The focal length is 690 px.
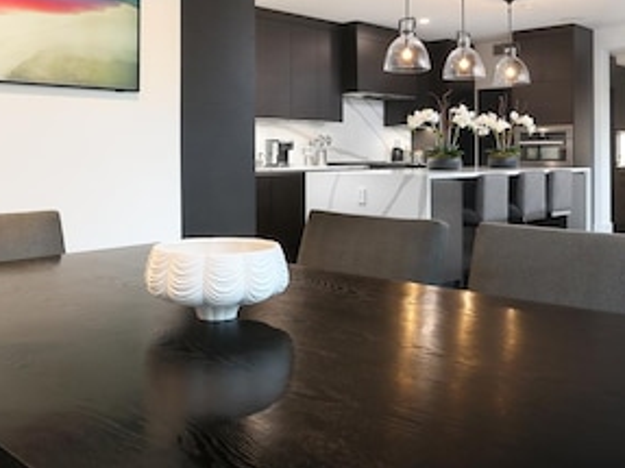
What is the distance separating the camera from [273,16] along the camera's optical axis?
22.3ft

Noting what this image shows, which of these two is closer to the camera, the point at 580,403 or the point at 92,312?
the point at 580,403

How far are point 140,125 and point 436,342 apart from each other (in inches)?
102

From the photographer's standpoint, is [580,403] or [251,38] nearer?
[580,403]

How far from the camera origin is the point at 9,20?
9.31 ft

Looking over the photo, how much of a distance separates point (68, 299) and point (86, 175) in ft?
6.36

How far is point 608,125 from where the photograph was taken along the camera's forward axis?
8273mm

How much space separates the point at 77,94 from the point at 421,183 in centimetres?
257

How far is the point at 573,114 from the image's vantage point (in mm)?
7723

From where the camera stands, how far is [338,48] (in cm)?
756

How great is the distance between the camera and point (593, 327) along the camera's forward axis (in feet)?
3.96

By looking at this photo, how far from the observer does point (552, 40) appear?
786 centimetres

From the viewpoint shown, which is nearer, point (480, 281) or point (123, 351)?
point (123, 351)

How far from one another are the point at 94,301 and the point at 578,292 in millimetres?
1027

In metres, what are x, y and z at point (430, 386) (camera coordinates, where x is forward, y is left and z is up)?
(0.90, -0.15, -0.19)

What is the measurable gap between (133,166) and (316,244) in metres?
1.66

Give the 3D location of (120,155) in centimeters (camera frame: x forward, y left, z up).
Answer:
(331, 94, 39)

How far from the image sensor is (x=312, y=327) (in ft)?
3.92

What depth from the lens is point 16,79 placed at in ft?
9.44

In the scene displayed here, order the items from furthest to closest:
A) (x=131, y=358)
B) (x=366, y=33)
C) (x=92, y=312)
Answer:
(x=366, y=33), (x=92, y=312), (x=131, y=358)

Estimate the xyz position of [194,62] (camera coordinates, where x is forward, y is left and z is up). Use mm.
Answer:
(3604, 633, 924)

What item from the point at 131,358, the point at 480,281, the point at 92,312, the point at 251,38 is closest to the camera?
the point at 131,358

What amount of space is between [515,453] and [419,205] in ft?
14.0
